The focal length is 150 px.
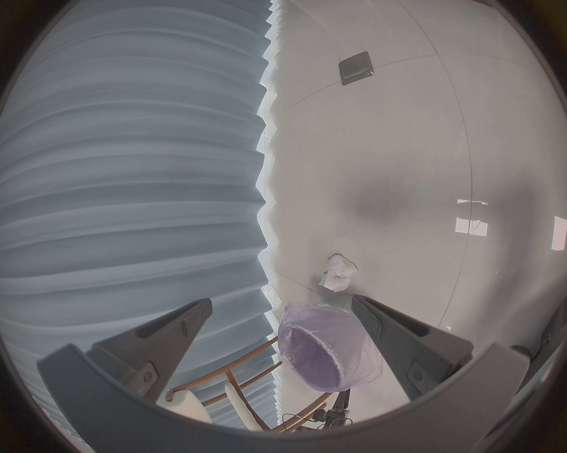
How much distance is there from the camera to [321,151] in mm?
492

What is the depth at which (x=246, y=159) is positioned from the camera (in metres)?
0.641

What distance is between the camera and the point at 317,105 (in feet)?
1.524

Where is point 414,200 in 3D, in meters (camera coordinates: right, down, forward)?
(0.321, -0.063, 0.301)

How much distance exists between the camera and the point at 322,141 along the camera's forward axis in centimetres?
47.8

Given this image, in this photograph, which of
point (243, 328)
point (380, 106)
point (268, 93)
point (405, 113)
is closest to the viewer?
point (405, 113)

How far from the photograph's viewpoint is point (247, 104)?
2.006ft

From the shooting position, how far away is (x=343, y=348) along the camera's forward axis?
0.253 m

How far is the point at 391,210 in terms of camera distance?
0.350 meters

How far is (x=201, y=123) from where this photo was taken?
48.9cm

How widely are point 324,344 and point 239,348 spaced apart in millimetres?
692

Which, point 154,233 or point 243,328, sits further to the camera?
point 243,328

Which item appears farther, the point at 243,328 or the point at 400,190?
the point at 243,328

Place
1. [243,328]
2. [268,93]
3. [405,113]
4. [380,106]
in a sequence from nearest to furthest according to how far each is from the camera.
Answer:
1. [405,113]
2. [380,106]
3. [268,93]
4. [243,328]

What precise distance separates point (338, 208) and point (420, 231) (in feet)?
0.824

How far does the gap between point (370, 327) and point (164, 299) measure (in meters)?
0.715

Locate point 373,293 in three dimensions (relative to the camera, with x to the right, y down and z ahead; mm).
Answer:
(276, 204, 404)

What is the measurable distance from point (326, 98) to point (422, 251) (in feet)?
1.866

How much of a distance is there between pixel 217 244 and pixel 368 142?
2.155ft

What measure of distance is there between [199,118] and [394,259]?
82.7 centimetres

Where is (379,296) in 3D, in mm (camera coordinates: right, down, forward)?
(289, 213, 388)

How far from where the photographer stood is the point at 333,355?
246 millimetres
